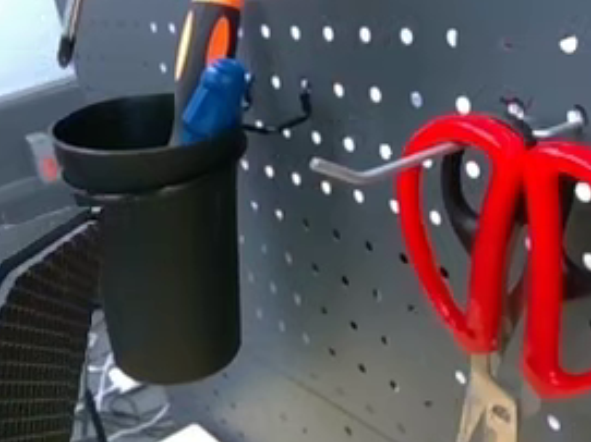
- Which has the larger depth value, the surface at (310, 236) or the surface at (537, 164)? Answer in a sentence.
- The surface at (310, 236) sits farther back.
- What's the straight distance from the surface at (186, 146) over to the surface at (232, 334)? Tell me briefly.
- Around 10.6cm, point to point.
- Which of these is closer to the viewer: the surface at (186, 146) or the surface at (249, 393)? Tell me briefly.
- The surface at (186, 146), by the look of it.
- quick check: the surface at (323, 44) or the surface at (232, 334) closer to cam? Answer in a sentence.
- The surface at (323, 44) is closer to the camera.
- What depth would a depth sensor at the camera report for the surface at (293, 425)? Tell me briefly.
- About 51.4cm.
